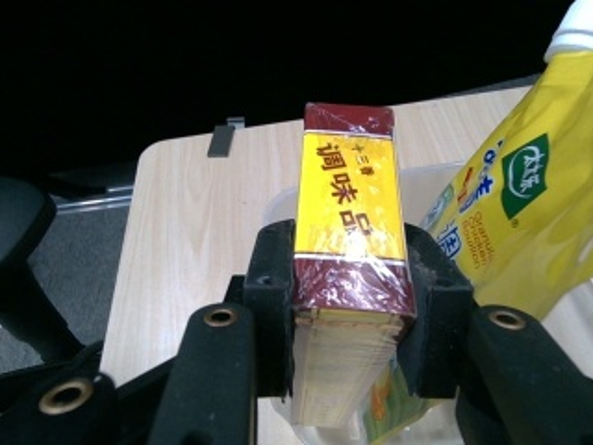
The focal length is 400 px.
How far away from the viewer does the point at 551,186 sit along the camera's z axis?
0.14 metres

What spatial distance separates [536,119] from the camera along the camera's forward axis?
15.3 cm

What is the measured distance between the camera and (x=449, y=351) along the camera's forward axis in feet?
0.24

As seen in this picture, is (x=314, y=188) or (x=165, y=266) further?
(x=165, y=266)

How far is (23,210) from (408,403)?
31.6 cm

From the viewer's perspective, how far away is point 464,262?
17.0cm

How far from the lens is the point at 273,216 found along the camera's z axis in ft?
0.81

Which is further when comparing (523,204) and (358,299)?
(523,204)

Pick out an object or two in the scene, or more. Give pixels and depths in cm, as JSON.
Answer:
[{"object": "yellow spouted pouch", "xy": [534, 199], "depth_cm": 14.0}]

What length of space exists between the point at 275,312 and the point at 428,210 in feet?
0.64

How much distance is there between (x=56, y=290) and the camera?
1092 millimetres

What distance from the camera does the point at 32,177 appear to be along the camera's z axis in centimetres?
111.3

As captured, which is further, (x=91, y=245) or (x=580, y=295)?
(x=91, y=245)

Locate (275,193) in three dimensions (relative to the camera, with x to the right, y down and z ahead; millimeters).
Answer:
(-19, -26, 370)

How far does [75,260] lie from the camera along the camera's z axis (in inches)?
45.04

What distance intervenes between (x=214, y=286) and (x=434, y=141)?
24.5 cm

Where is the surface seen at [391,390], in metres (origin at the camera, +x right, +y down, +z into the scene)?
(0.046, 0.080, 0.192)

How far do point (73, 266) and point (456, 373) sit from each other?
1.25 meters
